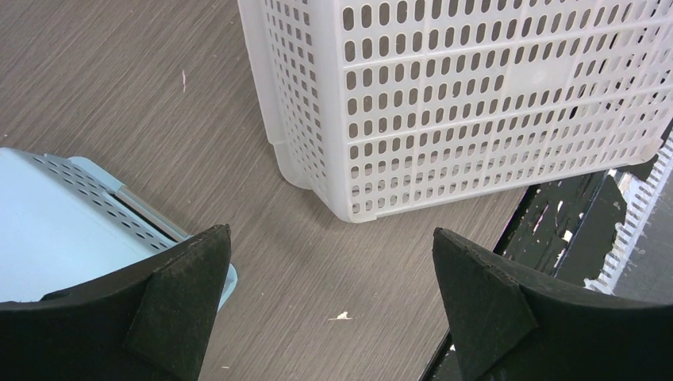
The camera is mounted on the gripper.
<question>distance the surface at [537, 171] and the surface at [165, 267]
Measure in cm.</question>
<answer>26.8 cm</answer>
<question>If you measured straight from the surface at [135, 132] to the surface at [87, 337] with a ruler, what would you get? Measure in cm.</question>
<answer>33.3 cm</answer>
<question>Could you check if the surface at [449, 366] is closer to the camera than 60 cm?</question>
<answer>yes</answer>
